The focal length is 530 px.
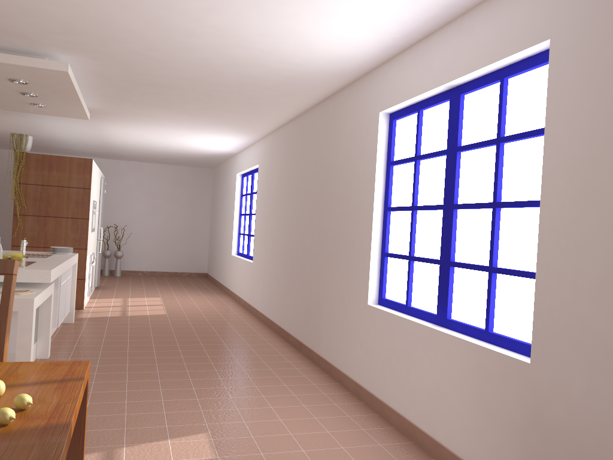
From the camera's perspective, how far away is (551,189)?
2.28 metres

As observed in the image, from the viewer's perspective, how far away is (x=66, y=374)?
5.46 ft

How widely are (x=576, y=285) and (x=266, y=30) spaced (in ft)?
7.85

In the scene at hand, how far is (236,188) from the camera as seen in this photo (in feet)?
30.7

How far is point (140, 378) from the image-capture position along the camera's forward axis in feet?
13.6

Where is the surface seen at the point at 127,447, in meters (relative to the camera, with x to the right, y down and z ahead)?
(-0.97, 1.18, 2.88)

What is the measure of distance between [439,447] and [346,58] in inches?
105

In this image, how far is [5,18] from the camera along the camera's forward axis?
3476 millimetres

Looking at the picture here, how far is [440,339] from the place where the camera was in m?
3.02

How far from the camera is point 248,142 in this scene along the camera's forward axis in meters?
8.06

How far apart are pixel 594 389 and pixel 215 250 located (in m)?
9.72

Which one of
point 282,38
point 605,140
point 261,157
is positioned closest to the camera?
point 605,140

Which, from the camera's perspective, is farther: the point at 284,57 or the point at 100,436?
the point at 284,57

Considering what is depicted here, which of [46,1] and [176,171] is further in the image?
[176,171]

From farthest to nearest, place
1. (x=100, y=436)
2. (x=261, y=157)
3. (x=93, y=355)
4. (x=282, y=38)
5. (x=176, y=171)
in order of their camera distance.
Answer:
(x=176, y=171) > (x=261, y=157) > (x=93, y=355) > (x=282, y=38) > (x=100, y=436)

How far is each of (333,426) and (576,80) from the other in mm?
2403

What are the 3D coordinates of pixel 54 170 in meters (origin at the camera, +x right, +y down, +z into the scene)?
(-3.27, -0.77, 6.89)

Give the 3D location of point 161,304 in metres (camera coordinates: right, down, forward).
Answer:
(-2.15, 1.10, 7.85)

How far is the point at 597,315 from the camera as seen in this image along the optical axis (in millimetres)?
2019

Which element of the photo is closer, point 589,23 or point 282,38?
point 589,23

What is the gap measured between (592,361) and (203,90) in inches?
161

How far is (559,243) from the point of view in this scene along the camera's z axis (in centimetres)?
222

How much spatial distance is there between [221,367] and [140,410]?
3.96 ft
